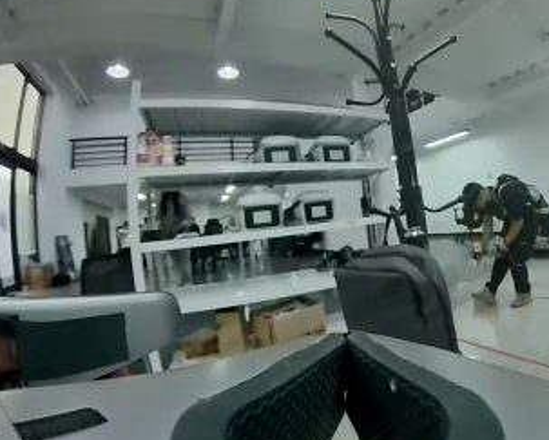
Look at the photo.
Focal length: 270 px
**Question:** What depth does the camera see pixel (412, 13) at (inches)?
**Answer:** 73.4 inches

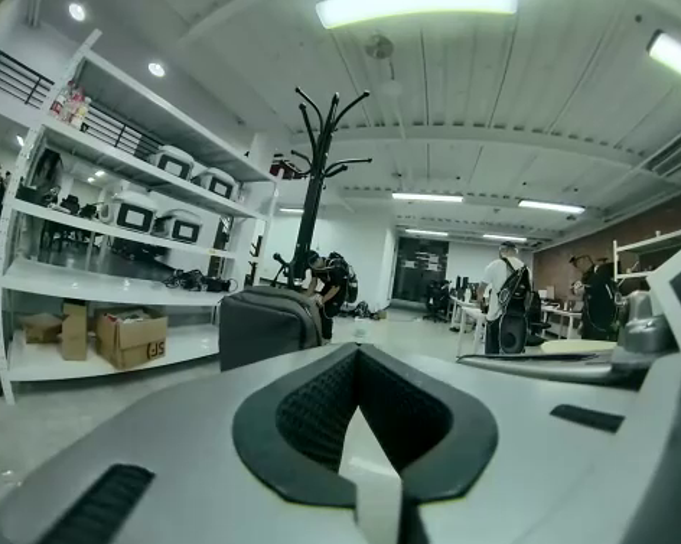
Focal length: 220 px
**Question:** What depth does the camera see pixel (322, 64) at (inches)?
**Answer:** 56.8 inches

